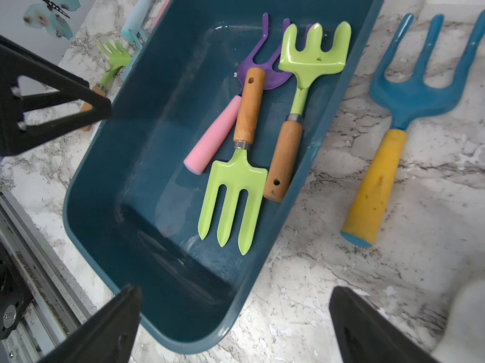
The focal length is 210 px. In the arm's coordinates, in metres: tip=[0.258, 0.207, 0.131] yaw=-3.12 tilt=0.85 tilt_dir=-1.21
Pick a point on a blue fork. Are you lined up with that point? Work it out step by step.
Blue fork: at (412, 100)
Where the gripper would land if lowered vertically: (253, 290)
Offset right in the picture ~ 0.138 m
Offset up in the picture ~ 0.147 m
Picture right, in the arm's axes = (cos(yaw), sin(yaw)) = (cos(-3.12), sin(-3.12)) = (-1.000, -0.022)
Picture up, in the arm's axes = (-sin(yaw), cos(yaw)) = (0.022, -1.000)
Move = offset right * picture right + offset up * picture up = 0.138 * (-1.000, -0.022) + 0.147 * (0.022, -1.000) = (-0.135, -0.150) m
New position = tip + move = (0.258, 0.207) + (-0.135, -0.150) = (0.123, 0.057) m
Length of the move = sqrt((-0.135)**2 + (-0.150)**2) = 0.202 m
Lined up (within 0.02 m)? 0.202 >= 0.02, so no
